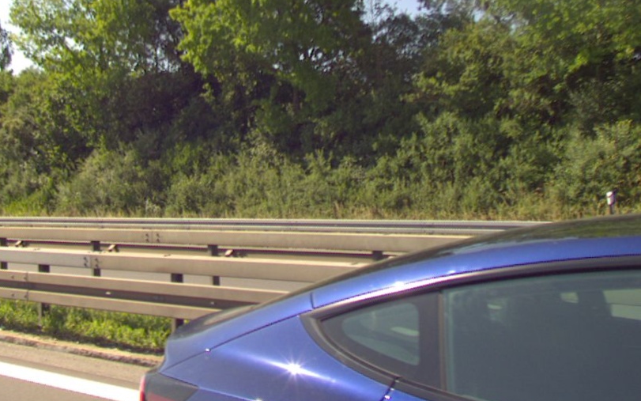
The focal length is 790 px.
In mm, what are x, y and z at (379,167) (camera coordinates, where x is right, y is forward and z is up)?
(1839, 26604, 1063)

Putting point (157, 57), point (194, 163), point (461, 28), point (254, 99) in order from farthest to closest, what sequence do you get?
point (157, 57) → point (254, 99) → point (194, 163) → point (461, 28)

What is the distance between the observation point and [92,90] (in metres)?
38.1

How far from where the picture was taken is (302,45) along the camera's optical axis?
28.8 meters

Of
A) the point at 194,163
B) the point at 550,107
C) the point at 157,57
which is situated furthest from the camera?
the point at 157,57

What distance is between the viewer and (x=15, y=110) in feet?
131

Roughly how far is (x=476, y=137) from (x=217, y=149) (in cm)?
1097

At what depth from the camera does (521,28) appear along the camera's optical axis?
1053 inches

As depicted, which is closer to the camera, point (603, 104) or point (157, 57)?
point (603, 104)

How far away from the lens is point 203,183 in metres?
30.0

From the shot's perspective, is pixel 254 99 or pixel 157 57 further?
pixel 157 57

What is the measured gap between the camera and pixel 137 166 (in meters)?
32.8

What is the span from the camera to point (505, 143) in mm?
25687

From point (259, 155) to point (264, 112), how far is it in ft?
5.24

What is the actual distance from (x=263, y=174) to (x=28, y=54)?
47.0 feet

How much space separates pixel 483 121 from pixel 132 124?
16083mm

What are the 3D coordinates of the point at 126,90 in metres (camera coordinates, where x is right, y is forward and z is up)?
(-9.23, 36.70, 5.14)

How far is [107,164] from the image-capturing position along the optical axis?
33.6 metres

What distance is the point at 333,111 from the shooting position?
31.3 metres

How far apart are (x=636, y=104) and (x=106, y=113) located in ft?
72.5

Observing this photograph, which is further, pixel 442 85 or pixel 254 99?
pixel 254 99

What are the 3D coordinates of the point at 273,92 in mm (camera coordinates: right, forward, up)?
(-1853, 30047, 4011)

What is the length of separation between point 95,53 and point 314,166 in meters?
14.6
